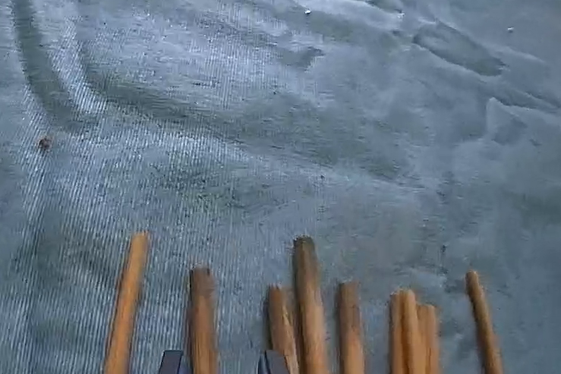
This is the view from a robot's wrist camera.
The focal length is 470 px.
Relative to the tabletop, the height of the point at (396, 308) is 0.000 metres.
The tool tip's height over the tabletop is 0.021 metres.
